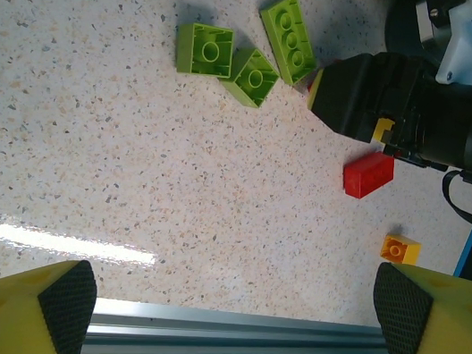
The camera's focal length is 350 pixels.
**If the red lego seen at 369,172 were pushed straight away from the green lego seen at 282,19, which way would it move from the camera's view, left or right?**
Right

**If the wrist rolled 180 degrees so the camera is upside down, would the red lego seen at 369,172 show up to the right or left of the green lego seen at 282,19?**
Left

